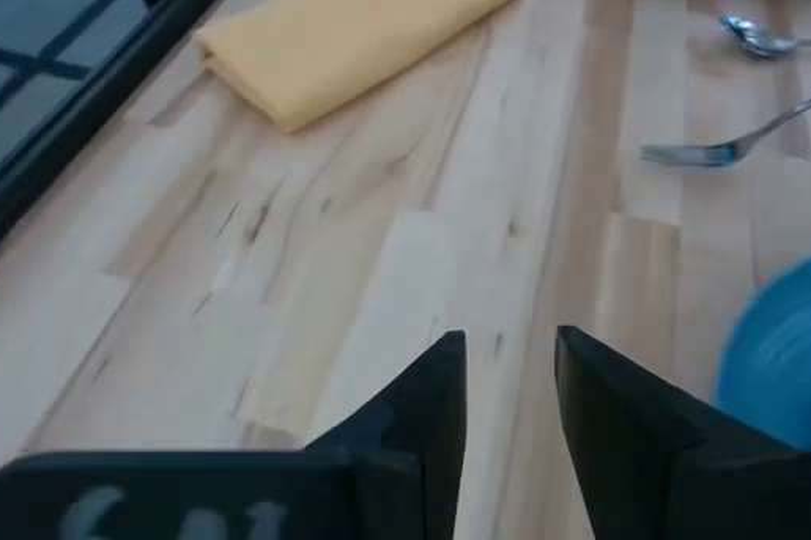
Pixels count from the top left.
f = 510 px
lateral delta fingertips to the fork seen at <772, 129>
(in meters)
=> 0.21 right
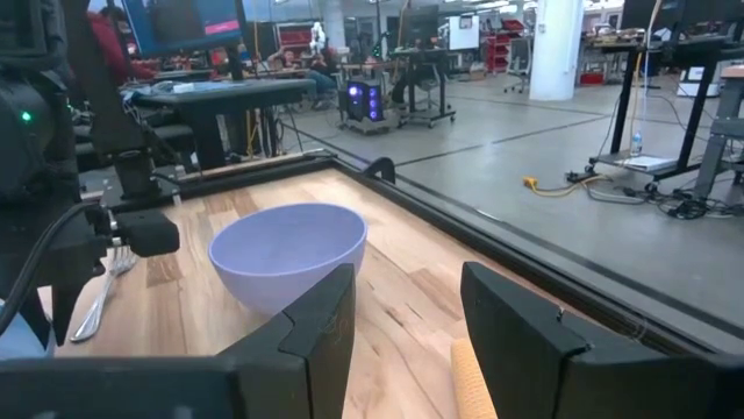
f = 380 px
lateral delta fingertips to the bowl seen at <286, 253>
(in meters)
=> 0.11 left
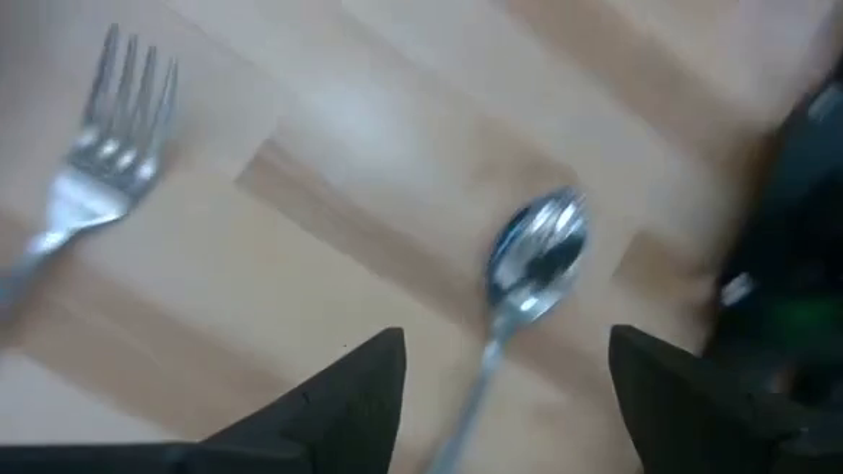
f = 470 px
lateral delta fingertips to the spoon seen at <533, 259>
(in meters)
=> 0.02 right
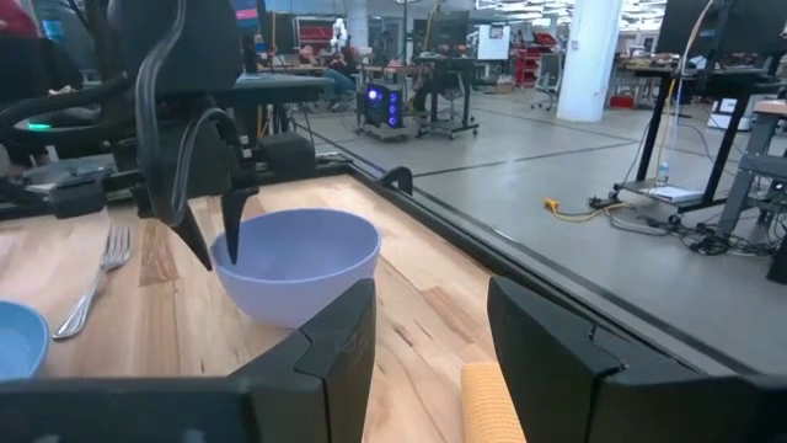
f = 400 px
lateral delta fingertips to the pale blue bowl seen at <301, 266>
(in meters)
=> 0.11 left
